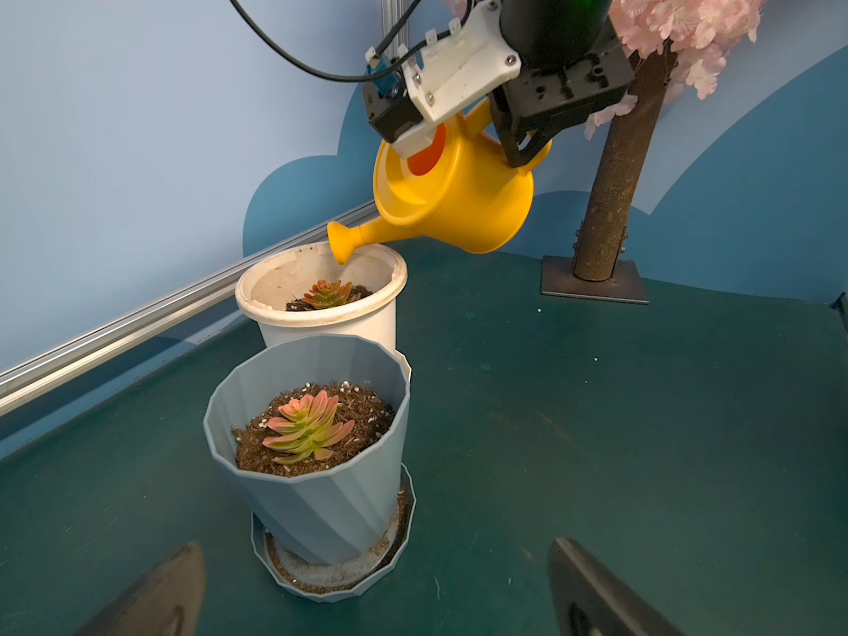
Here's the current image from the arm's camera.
Across and up/down, how far is the yellow watering can from where the TCP is pointing? Report lengths in centimeters.
=> 6.3 cm to the right and 5.8 cm up to line up with the yellow watering can.
Is the small green-orange succulent @ 329,293 less than 10 cm from where the fingers end? (yes/no)
=> No.
Along the tool's pointing axis, how far past the tip is the yellow watering can? Report lengths in centimeters.
=> About 22.7 cm.
how far forward along the gripper's axis is the white pot @ 330,325 relative to the finger tips
Report lengths in centimeters.
=> 20.9 cm.
Which is more near to the fingers, the blue-grey pot @ 330,507 or the pink-green succulent @ 306,426?
=> Pretty sure it's the blue-grey pot.
Lateral offset direction of the white pot @ 330,325 relative to the TCP: left or right?
=> Hmm, left.
